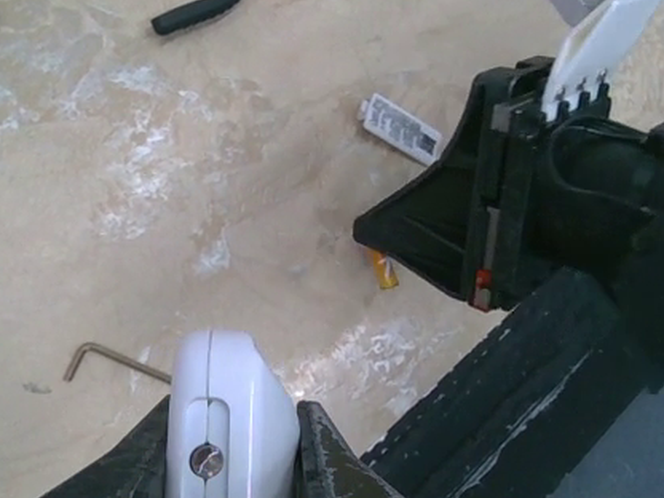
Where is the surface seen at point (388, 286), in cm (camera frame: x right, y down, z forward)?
(3.3, 2.3, 40.8)

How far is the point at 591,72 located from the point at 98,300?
24.2 centimetres

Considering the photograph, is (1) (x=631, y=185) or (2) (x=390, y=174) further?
(2) (x=390, y=174)

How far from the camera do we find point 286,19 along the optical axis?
1.326 feet

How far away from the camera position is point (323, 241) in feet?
1.30

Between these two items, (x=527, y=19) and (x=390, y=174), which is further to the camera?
(x=527, y=19)

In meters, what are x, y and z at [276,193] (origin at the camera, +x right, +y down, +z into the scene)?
(-0.031, -0.030, 0.386)

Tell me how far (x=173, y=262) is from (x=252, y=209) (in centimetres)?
5.4

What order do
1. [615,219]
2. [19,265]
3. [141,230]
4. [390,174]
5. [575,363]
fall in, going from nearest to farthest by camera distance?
[615,219], [19,265], [141,230], [390,174], [575,363]

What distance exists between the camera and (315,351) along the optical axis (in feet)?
1.26

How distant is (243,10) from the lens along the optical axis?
39.3 centimetres

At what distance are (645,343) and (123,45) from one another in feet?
0.94

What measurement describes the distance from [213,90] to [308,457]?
30.3 centimetres

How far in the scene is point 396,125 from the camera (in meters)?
0.42

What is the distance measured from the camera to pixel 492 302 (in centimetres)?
29.8

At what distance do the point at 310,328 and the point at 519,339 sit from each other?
150 millimetres

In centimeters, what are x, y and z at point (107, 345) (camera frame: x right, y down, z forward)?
(-11.2, 4.8, 33.3)

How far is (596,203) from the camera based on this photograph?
26.3 cm

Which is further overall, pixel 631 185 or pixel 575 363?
pixel 575 363

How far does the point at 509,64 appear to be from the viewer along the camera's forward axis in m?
0.48

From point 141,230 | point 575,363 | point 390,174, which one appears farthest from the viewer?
point 575,363

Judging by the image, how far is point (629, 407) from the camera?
1.590 ft
